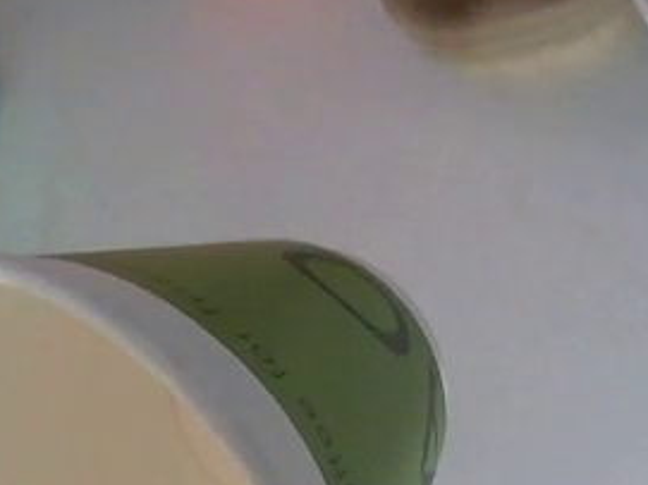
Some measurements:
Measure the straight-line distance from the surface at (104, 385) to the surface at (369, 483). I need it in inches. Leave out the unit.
2.2
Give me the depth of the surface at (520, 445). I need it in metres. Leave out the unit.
0.427
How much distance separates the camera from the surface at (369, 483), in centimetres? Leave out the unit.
10.9
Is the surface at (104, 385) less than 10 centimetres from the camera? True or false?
false
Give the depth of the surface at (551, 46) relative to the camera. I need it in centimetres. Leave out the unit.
37.6
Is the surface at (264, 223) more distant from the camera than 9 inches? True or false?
true
